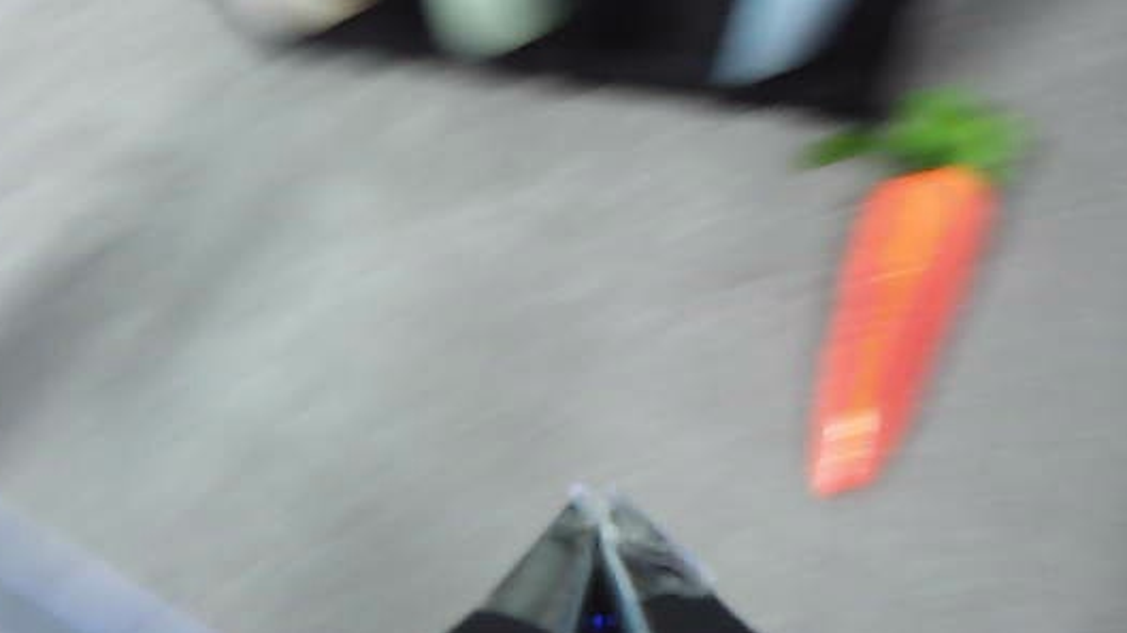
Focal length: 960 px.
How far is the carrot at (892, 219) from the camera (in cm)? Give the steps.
Real span ≈ 16.0 cm
Endpoints: (805, 442), (943, 93)
Span in the image = √((943 - 805)² + (442 - 93)²) = 375 px
Depth = focal length × real span / span in the image = 960 × 16.0 / 375 = 41.0 cm
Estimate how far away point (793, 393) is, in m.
0.399
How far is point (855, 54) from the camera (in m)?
0.427
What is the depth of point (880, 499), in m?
0.365
